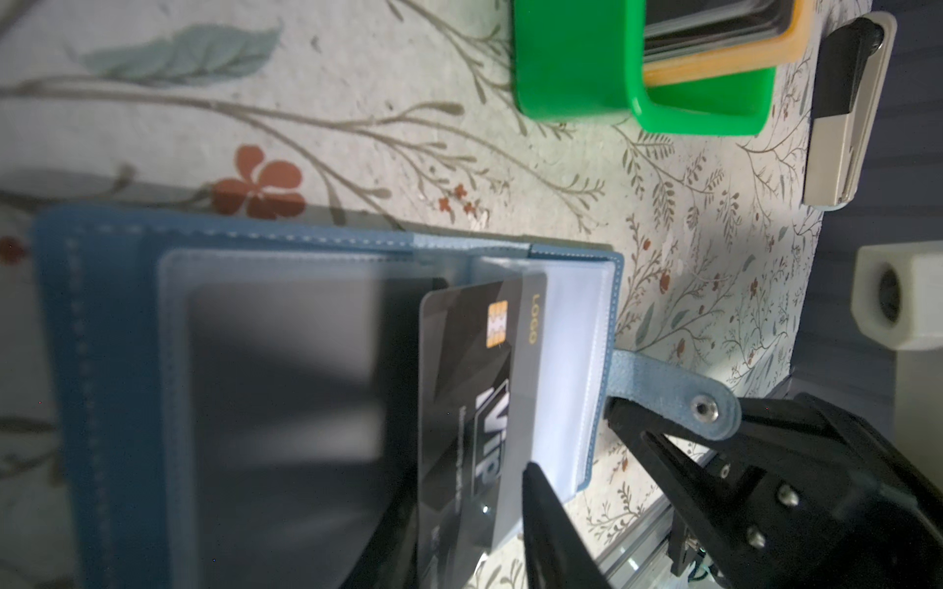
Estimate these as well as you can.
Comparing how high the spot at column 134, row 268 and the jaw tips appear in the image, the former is higher.
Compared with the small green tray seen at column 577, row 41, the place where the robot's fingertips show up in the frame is lower.
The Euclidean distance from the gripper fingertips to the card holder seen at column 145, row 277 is 8.5 cm.
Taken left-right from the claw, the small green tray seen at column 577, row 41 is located 2.5 cm right.
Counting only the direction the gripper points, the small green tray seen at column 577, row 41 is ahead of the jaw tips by 2.9 cm.
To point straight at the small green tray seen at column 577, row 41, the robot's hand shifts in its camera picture up.
